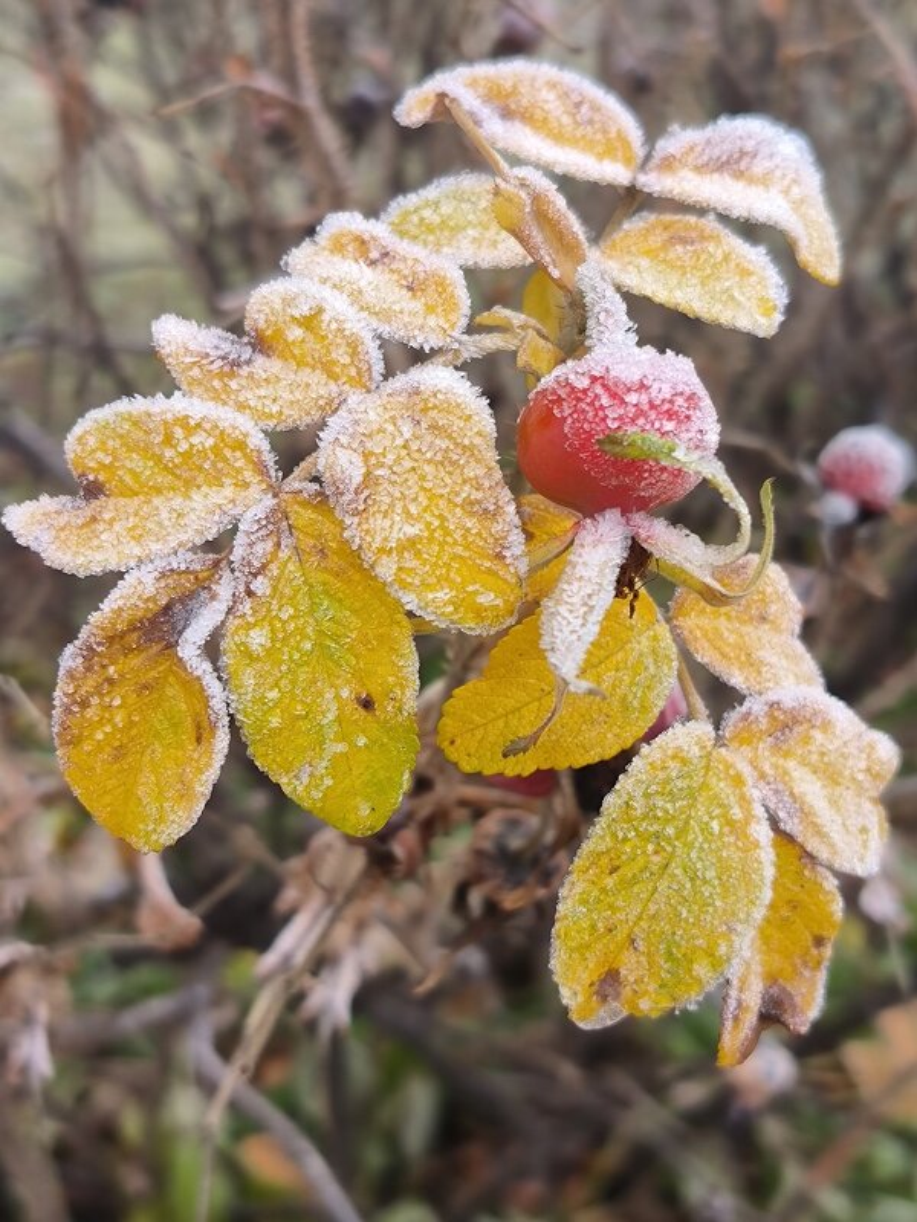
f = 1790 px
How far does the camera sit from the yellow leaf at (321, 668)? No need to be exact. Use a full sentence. The distance between the lens and the yellow leaf at (321, 668) is 20 cm.
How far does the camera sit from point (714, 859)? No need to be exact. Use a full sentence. The distance between the lens and point (714, 859) is 21 cm.
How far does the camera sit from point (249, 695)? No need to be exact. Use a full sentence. The distance between the lens and point (249, 695) is 20 cm.
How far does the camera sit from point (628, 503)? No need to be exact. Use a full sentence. The distance between the lens and point (628, 503) is 21 cm.
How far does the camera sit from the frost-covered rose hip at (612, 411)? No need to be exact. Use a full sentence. The distance between the lens and the frost-covered rose hip at (612, 411) is 20 cm.
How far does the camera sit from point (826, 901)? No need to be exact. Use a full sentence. The distance between the lens and point (826, 901) is 23 cm.
